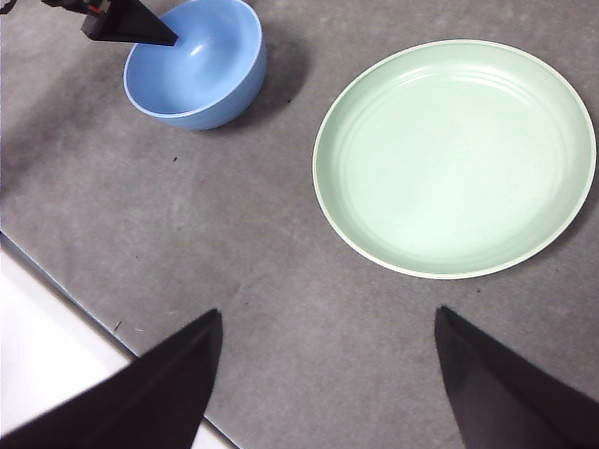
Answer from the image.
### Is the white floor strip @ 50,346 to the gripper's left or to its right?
left

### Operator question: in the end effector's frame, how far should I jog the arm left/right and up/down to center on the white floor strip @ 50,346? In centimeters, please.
23.5 cm to the left, 17.0 cm down

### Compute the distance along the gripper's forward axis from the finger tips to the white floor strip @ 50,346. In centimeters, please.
around 21.3 cm

